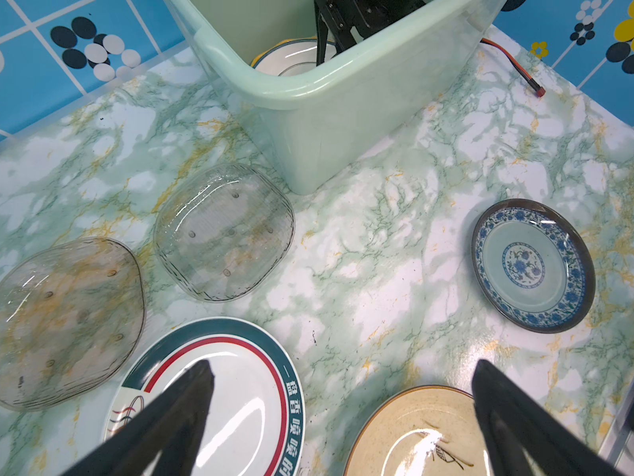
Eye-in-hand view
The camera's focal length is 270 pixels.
- By how much, and which way, is the red-and-teal-banded plate near x=249, y=390 off to the side of the gripper?
- left: 90 mm
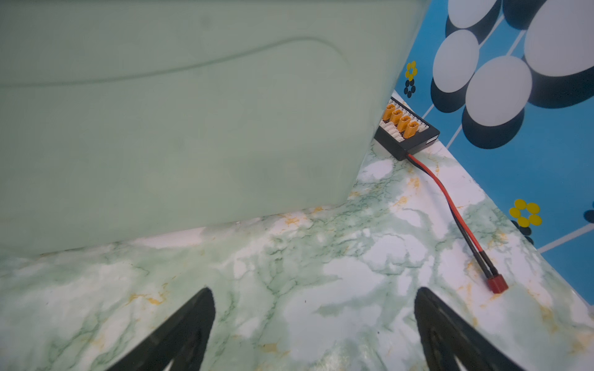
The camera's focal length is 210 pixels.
- By how much, and which way, is the loose red-black lead near x=450, y=199 off to the side of the gripper?
- right: 142 mm
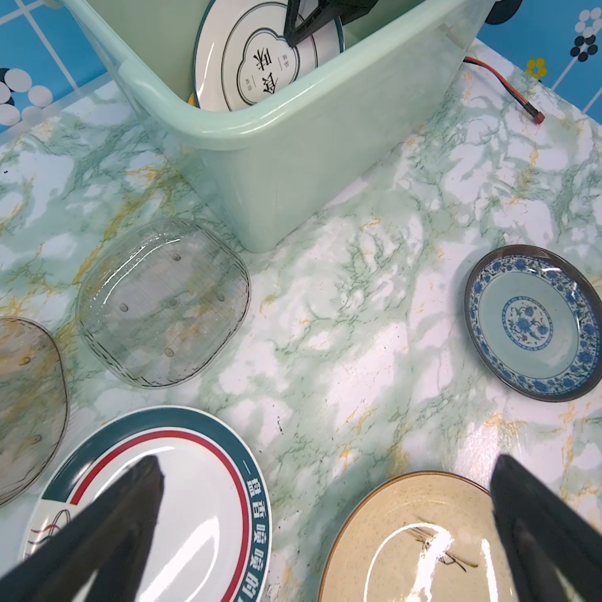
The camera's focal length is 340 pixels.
- By how much, and which way, is the blue-white plate near x=537, y=324 off to the side of the gripper?
- right: 228 mm
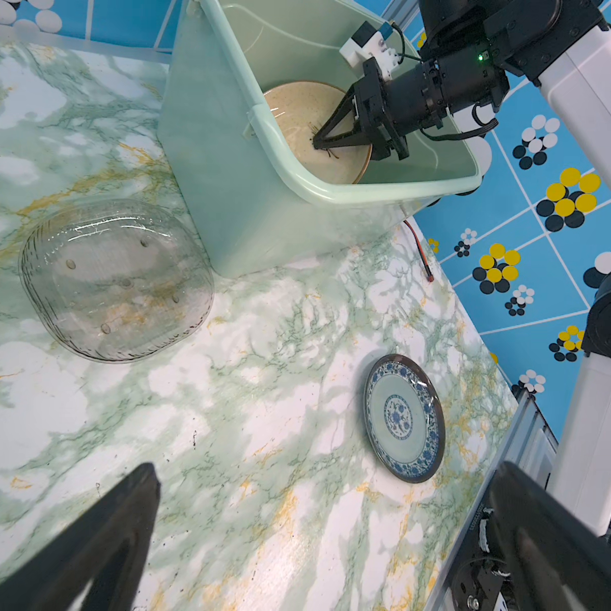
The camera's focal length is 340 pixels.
- By how much, and which way, is the cream plate near x=306, y=115 off to the side of the gripper?
- left: 14 mm
